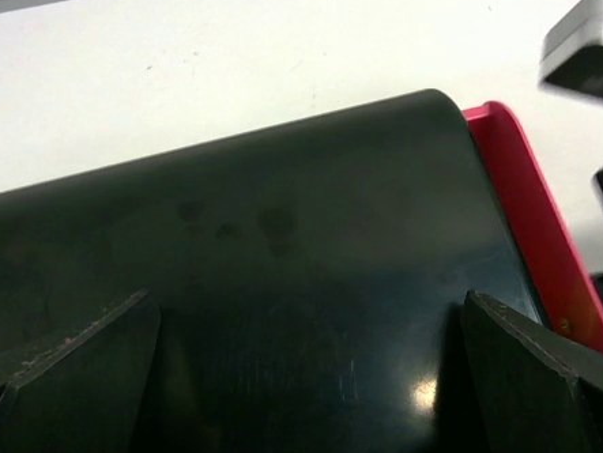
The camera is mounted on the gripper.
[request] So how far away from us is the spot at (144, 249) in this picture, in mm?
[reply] Its depth is about 169 millimetres.
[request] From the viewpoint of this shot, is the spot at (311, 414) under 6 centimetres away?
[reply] No
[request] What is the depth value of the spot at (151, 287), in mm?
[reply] That's 164 millimetres.
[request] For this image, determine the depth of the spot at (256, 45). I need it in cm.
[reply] It's about 40.9 centimetres away.
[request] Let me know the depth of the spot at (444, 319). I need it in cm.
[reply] Depth: 15.0 centimetres.
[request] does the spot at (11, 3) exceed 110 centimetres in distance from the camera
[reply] No
